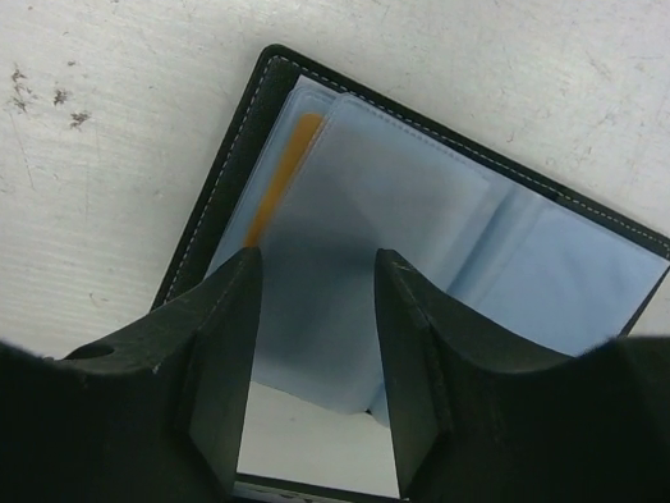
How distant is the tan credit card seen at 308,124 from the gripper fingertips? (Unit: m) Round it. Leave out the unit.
0.04
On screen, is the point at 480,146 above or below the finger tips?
above
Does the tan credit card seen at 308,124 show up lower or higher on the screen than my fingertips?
higher
